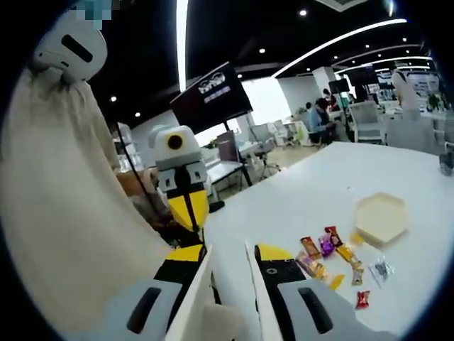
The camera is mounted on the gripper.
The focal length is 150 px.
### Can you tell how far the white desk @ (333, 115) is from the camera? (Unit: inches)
111.5 inches

